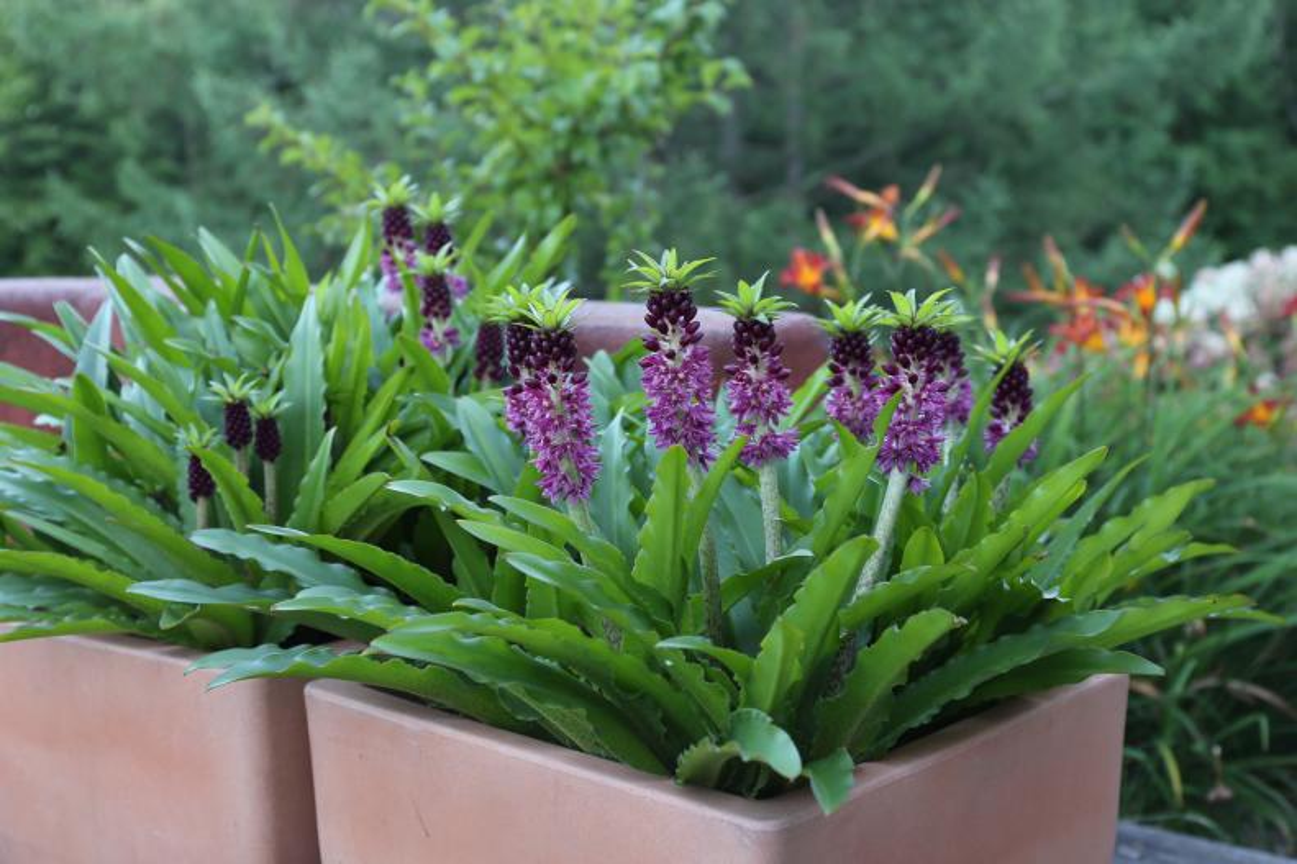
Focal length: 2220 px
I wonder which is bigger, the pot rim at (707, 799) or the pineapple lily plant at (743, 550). pineapple lily plant
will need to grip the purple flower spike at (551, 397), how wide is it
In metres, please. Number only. 0.05
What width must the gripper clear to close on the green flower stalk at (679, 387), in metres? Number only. 0.04
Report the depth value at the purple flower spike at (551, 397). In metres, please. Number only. 1.29
